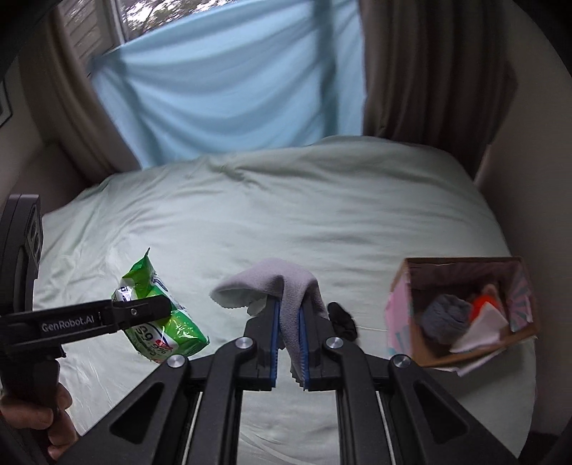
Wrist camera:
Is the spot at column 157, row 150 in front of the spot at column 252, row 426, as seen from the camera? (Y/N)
N
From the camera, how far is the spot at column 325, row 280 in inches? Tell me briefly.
15.7 in from the camera.
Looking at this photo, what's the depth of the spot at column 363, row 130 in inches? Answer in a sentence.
The depth is 25.8 in.
